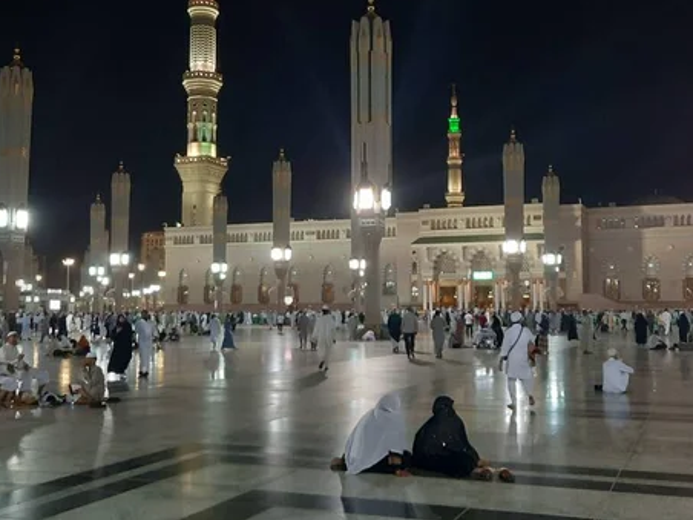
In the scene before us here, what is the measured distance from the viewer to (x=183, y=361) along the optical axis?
1759 cm

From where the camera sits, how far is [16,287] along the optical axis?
2469 centimetres

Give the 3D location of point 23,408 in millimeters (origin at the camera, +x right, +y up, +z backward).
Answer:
(-3955, -1827, -9487)

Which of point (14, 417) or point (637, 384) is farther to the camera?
point (637, 384)

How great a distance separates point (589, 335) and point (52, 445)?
50.4 feet

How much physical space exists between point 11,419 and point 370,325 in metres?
16.8

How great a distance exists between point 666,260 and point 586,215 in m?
6.73

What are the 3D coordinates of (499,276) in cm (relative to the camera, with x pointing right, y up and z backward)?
(1133, -125, -5545)

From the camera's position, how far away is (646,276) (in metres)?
55.7

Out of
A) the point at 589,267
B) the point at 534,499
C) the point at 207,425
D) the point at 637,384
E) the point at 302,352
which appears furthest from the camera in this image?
the point at 589,267

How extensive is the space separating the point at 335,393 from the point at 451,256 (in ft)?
159

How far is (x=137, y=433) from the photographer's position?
300 inches

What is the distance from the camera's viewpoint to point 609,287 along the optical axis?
56.7 m

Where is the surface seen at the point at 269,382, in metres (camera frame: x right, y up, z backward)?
(-1.25, -1.99, -12.32)

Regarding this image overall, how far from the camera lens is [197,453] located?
654 cm

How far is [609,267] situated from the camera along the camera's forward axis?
187 ft

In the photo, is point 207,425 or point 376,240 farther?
point 376,240

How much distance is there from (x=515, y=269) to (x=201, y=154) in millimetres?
42070

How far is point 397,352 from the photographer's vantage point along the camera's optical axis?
62.8 feet

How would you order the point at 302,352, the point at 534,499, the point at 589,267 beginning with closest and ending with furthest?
the point at 534,499
the point at 302,352
the point at 589,267

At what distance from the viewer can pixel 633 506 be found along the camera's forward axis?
4585mm

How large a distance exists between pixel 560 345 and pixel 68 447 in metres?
19.1

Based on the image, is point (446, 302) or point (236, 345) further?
point (446, 302)
